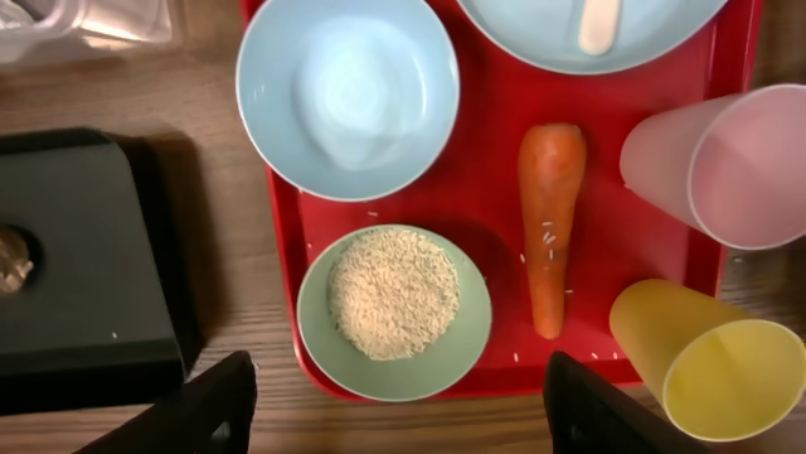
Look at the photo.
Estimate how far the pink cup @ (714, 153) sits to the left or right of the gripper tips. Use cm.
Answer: 15.8 right
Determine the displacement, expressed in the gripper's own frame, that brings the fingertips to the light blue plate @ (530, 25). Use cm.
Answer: 7.8 right, 7.4 up, 20.6 forward
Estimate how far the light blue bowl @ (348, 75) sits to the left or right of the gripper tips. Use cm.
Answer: 3.5 left
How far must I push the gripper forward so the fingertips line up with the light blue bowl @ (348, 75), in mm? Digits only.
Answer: 203
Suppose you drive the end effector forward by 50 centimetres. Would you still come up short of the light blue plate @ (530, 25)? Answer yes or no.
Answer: No.
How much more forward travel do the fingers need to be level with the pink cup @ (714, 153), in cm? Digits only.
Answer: 13.0
